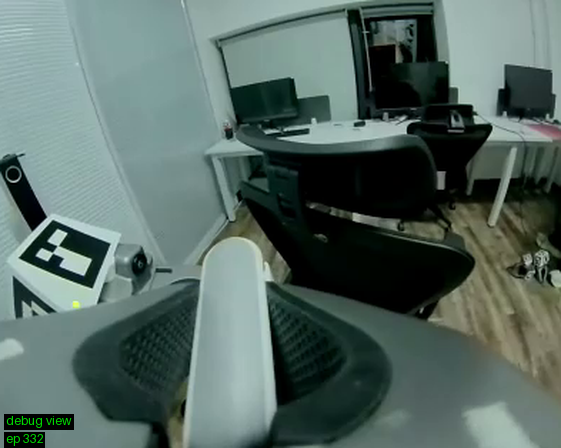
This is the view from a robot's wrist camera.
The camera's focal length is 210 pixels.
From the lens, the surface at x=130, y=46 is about 80 cm away.
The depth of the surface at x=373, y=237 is 33 cm.
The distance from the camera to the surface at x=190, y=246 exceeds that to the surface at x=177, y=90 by 39 cm.
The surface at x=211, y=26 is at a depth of 146 cm.
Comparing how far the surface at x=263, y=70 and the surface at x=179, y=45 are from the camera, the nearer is the surface at x=179, y=45.
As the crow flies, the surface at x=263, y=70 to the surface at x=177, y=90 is 99 cm.
